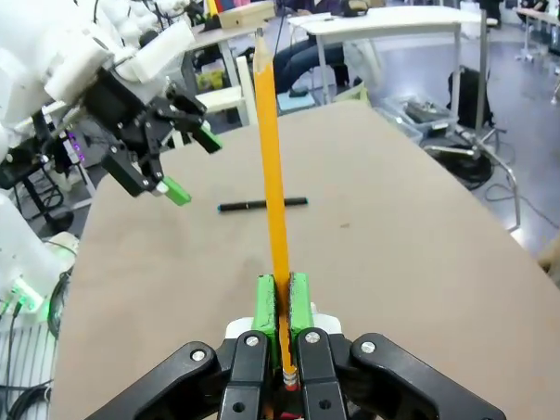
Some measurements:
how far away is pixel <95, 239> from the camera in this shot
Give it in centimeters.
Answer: About 49.4 cm
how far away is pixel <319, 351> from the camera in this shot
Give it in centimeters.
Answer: About 9.1 cm
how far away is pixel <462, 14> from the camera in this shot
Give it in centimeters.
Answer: About 159.1 cm
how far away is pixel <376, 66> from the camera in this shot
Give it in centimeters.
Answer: About 232.2 cm
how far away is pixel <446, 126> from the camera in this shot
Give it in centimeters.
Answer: About 185.3 cm
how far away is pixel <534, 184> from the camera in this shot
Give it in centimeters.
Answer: About 154.2 cm
